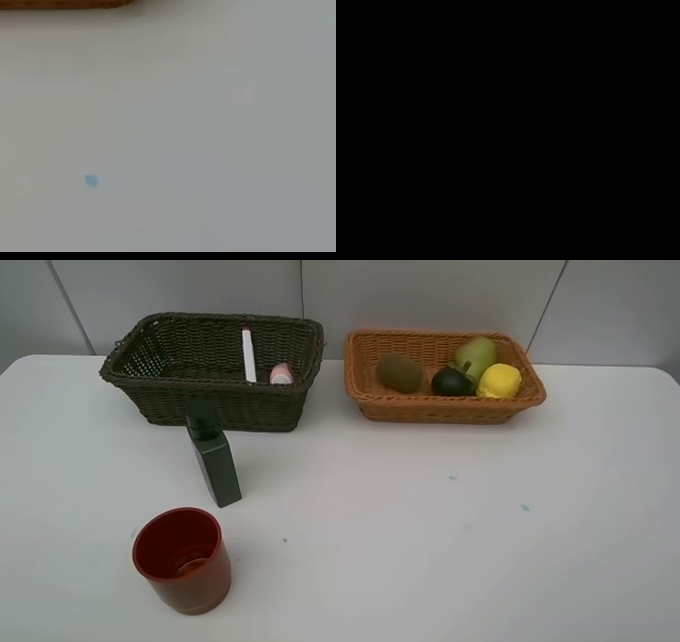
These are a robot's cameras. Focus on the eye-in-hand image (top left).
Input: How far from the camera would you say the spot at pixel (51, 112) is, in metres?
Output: 0.480 m
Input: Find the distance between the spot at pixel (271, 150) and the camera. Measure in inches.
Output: 17.8 in
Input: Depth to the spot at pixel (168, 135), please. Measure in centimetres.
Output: 46.3 cm
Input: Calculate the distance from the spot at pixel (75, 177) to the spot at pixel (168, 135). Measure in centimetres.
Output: 6.7 cm
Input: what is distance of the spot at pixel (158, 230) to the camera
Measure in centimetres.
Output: 41.7 cm
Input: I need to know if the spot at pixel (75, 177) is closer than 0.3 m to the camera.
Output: no
